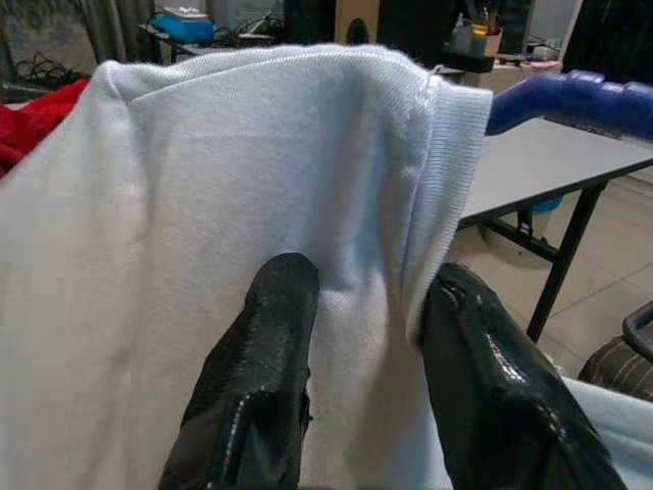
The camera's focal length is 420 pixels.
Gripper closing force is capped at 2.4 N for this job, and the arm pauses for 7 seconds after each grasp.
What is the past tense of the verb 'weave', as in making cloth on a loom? Wove
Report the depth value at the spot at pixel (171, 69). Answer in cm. Roughly 10.3 centimetres.
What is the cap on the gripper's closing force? 2.4 N
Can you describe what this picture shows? Two black gripper fingers are at a piece of white cloth with a ribbed edge, with a blue bar, a table and a cluttered work area behind it.
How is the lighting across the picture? It is uneven, with the pale cloth fairly bright and parts of the background quite dark.
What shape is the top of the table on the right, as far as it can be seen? It looks flat with straight edges, like part of a rectangle.
